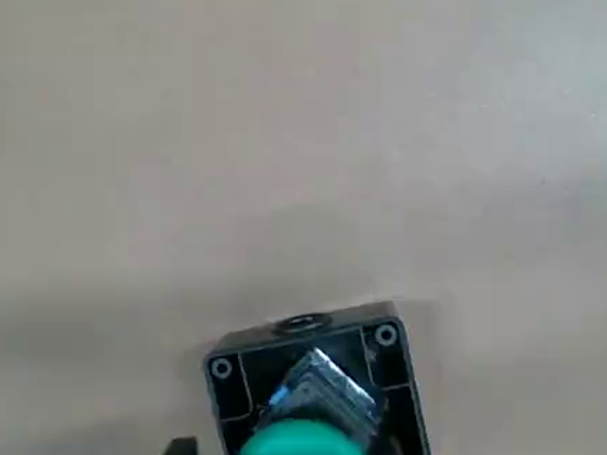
> Where along the depth axis is the surface at (x=563, y=161), counting from the camera?
Approx. 205 millimeters.
> How far from the surface at (x=557, y=97) is the surface at (x=432, y=398)?
Approx. 127 millimeters.
> Determine whether the surface at (x=557, y=97) is located at a distance greater than 90 millimeters from the camera. Return a boolean.
True
